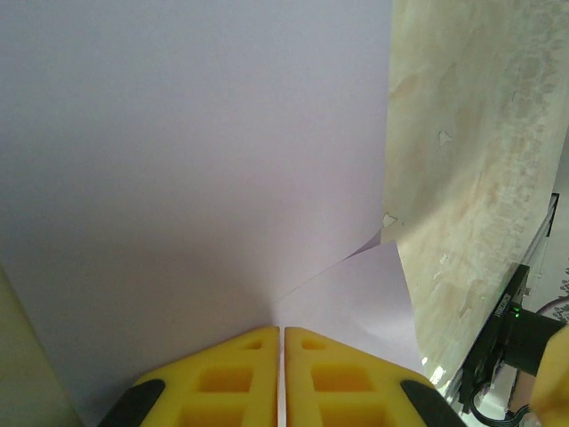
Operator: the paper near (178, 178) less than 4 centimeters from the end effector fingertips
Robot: No
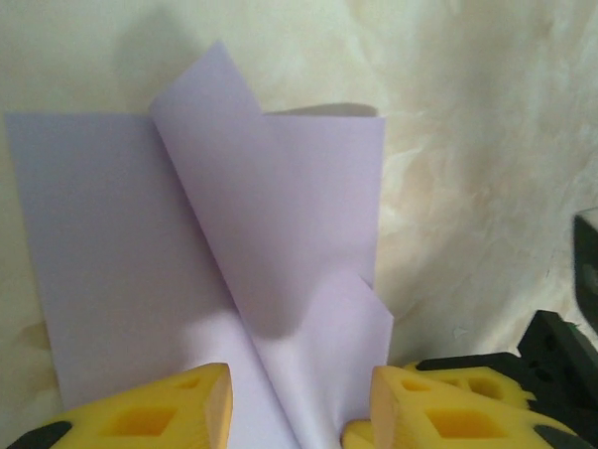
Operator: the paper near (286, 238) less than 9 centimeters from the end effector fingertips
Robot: Yes
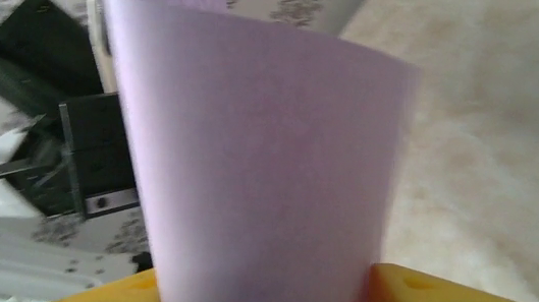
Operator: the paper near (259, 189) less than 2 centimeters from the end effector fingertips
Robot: No
